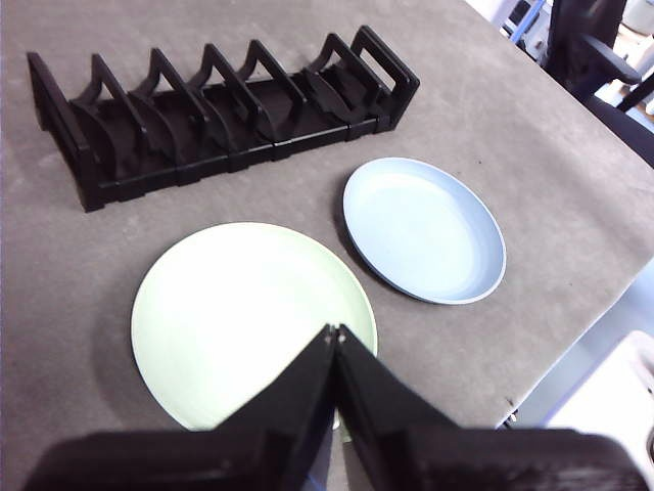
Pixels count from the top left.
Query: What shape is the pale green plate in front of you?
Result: Round
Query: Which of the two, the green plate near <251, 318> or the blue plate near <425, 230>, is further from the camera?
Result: The blue plate.
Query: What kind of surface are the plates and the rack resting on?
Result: They are on a flat, grey-brown tabletop.
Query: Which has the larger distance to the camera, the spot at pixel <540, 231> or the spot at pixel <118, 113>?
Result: The spot at pixel <540, 231>.
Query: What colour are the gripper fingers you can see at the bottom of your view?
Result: Black
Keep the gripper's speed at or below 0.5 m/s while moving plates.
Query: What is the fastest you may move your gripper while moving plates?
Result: 0.5 m/s
